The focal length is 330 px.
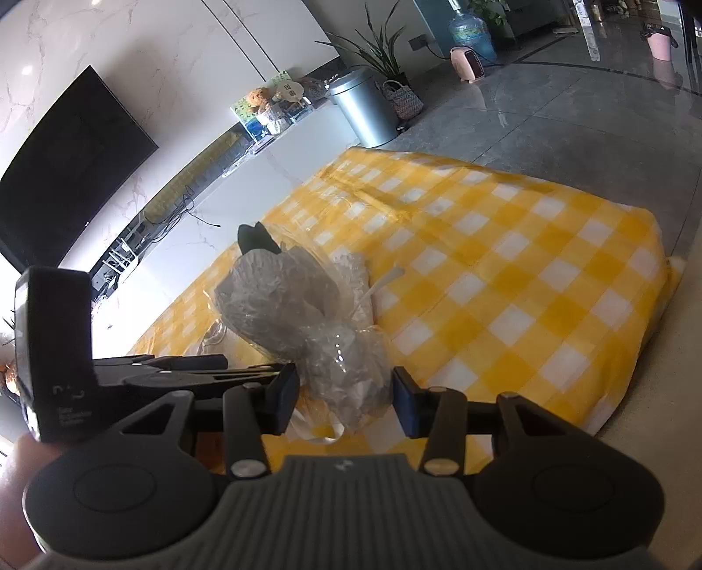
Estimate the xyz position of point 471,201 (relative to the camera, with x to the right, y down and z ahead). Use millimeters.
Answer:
(132, -99, 320)

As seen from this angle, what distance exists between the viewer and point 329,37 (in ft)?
4.935

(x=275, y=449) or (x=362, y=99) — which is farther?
(x=362, y=99)

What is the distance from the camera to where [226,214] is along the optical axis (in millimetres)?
1569

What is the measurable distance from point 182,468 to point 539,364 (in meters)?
0.212

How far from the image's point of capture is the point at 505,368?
7.96 inches

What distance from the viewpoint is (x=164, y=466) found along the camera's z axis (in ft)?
0.163

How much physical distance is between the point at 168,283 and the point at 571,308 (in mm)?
1789

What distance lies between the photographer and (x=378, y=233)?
37.0 centimetres

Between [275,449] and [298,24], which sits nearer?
[275,449]

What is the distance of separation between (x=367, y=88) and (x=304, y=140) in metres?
0.427

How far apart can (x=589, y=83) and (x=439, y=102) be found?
0.868 metres

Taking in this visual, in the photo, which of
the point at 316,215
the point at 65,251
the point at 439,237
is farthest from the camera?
the point at 65,251

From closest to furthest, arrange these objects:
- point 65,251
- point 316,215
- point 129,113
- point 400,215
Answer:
1. point 400,215
2. point 316,215
3. point 129,113
4. point 65,251

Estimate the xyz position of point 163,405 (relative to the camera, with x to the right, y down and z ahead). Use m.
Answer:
(-0.051, 0.031, 0.078)

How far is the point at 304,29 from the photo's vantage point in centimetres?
141.9

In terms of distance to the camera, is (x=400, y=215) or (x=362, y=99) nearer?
(x=400, y=215)

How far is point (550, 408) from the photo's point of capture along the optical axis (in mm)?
167

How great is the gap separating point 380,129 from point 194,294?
51.88 inches

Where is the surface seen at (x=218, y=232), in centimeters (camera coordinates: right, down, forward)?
(-66.2, -32.7, 159.3)

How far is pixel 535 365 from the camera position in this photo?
191 mm

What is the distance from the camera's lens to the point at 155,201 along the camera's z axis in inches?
62.16

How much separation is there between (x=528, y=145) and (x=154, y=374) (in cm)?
125.4
